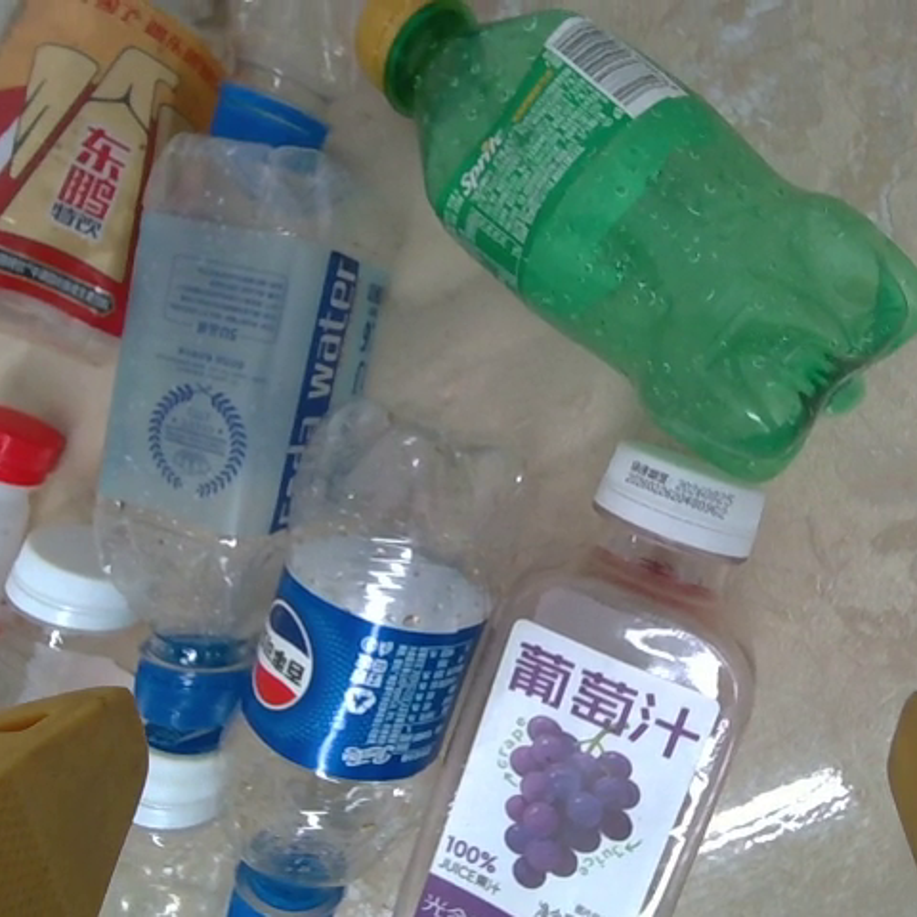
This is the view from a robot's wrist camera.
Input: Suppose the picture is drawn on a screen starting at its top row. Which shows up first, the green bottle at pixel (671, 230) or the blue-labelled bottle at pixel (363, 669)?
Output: the green bottle
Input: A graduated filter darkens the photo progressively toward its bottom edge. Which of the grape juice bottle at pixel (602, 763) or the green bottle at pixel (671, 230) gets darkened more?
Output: the grape juice bottle
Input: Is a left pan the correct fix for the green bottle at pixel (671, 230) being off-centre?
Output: no
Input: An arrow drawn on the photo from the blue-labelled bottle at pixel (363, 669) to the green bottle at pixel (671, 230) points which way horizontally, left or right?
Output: right
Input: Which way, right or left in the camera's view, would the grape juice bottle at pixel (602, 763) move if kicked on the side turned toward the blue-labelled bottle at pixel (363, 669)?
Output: right
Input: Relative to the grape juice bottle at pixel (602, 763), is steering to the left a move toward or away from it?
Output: away from
